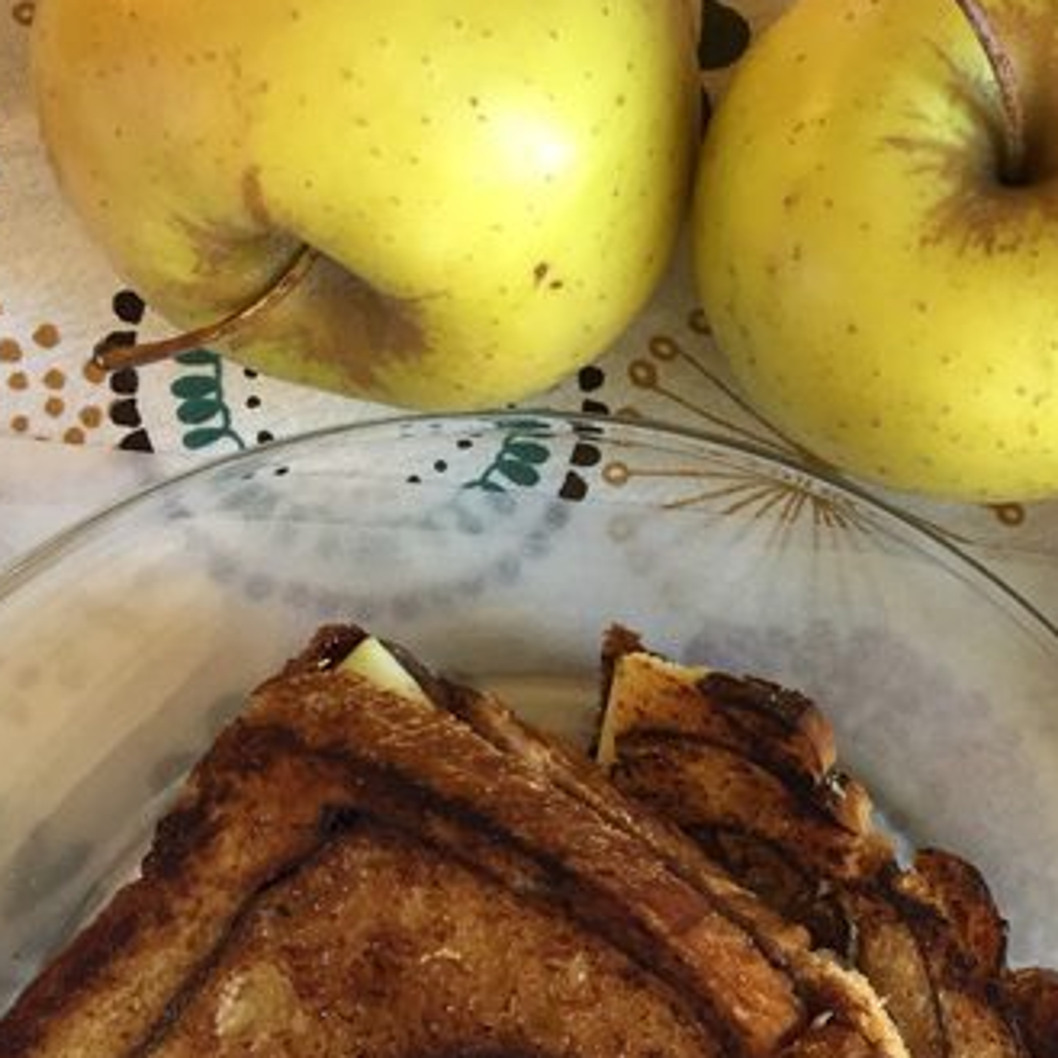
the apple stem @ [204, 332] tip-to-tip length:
1.1 inches
